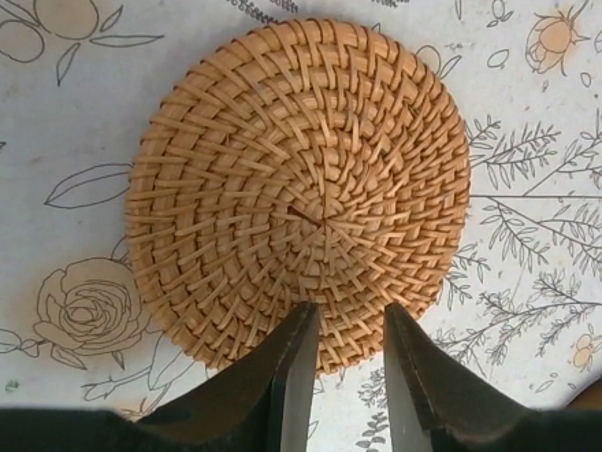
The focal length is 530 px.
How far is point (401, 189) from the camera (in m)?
0.15
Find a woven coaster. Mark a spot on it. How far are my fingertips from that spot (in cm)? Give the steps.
Where the fingertips would meet: at (347, 309), depth ≈ 14.9 cm
Woven coaster: at (300, 173), depth ≈ 13.4 cm
Ahead = object depth - fingertip depth = 13.4 - 14.9 = -1.5 cm
Right of the fingertips ≈ -1.1 cm
Down from the fingertips ≈ -3.6 cm
Distance = sqrt(ahead^2 + right^2 + down^2) = sqrt((-1.5)^2 + (-1.1)^2 + (-3.6)^2) = 4.1 cm
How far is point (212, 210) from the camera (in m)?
0.13
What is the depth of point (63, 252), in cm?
12.1
